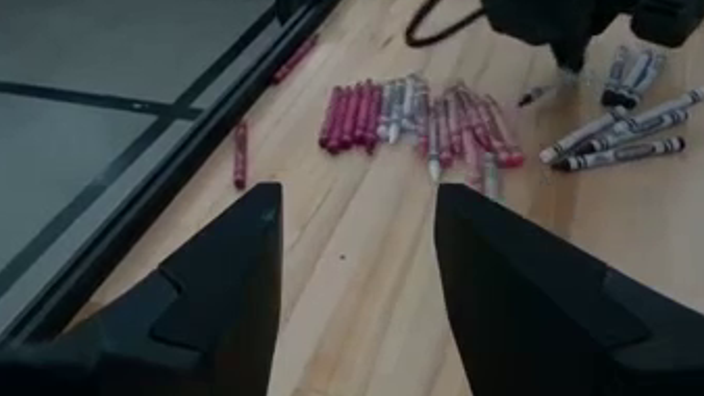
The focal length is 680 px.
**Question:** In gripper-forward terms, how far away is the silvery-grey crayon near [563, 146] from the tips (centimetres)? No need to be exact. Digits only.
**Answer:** 34

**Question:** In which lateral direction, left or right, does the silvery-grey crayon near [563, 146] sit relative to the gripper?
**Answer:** right

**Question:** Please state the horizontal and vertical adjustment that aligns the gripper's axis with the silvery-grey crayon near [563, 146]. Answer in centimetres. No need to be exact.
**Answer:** right 17; down 14

